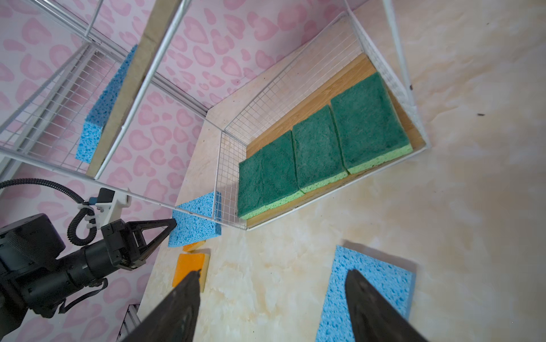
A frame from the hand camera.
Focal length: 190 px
Question: Swiping the orange-topped sponge near (194, 261) toward the gripper: right or left, from the camera's view?
Answer: Right

Question: Reading the image from its left edge, does the orange-topped sponge near (194, 261) come later than the green sponge near (374, 140)?
Answer: No

Question: When painting this scene from back to front, would the orange-topped sponge near (194, 261) be painted before the green sponge near (374, 140)?
Answer: Yes

Question: If a horizontal line sweeps up the photo from its bottom edge, which would it touch first, the green sponge near (374, 140) or the orange-topped sponge near (194, 261)?
Answer: The orange-topped sponge

Question: Judging sizes from this photo as if everything were the same distance away, would you underestimate or overestimate the size of the green sponge near (374, 140) relative to the orange-topped sponge near (194, 261)?
Answer: Overestimate

Question: Is it false or true that the light blue sponge near (99, 113) lies on the side of the green sponge near (374, 140) opposite the right?
Answer: True

